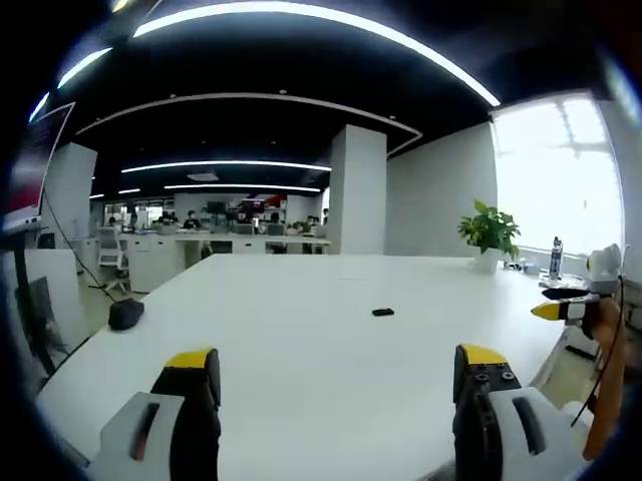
So how far away from us is the white table located at column 301, row 341 in this picture? Answer in cm. Return JSON.
Answer:
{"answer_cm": 27.4}
how much behind the small dark buckle located at column 382, row 312 is the spot at pixel column 409, row 212
Answer in cm. Return JSON.
Answer:
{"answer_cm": 305.5}
90 centimetres: is the spot at pixel column 473, row 150 farther than that from the camera? Return JSON.
Answer:
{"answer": true}
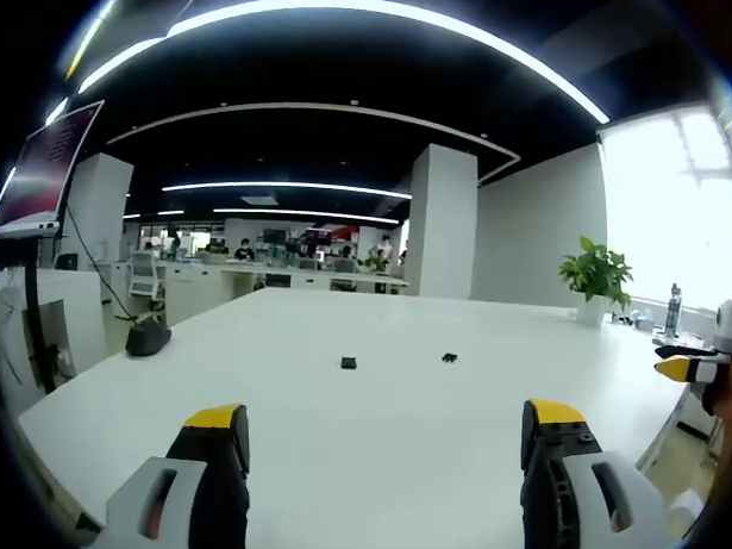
So how far away from us is the big white table located at column 379, row 432 in this picture? Answer in cm. Return JSON.
Answer:
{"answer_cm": 17.7}
how much behind the spot at pixel column 445, row 442 is the spot at pixel column 523, row 297
Answer in cm. Return JSON.
Answer:
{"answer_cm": 252.3}
830 centimetres: is the spot at pixel column 492, row 235 farther than that from the camera? Return JSON.
Answer:
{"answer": false}
